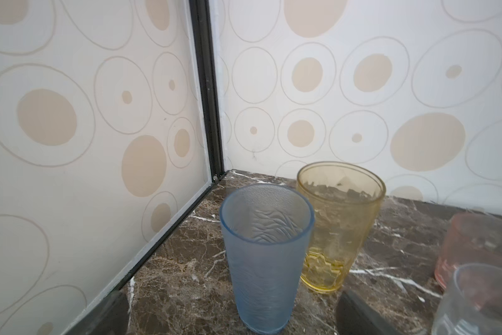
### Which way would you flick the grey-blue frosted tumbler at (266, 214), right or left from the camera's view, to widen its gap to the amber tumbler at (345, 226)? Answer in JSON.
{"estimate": "left"}

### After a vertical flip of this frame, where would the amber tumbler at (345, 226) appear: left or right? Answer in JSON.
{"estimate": "right"}

